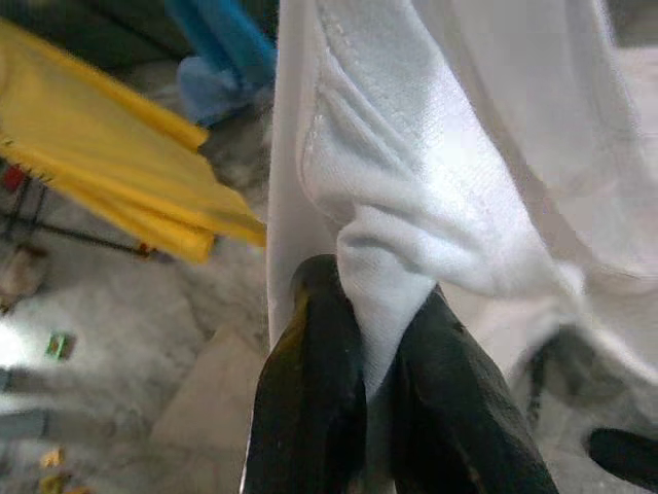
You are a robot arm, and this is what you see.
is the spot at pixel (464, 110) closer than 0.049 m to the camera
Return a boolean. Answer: false
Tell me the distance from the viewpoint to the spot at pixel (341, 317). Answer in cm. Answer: It's about 6.2 cm away.
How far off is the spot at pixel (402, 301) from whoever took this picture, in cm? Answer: Depth: 6.2 cm.
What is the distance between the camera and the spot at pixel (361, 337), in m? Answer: The camera is 0.062 m from the spot at pixel (361, 337).
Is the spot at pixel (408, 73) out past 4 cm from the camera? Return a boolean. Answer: true
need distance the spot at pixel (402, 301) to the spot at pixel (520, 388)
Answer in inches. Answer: 30.8 in or so.
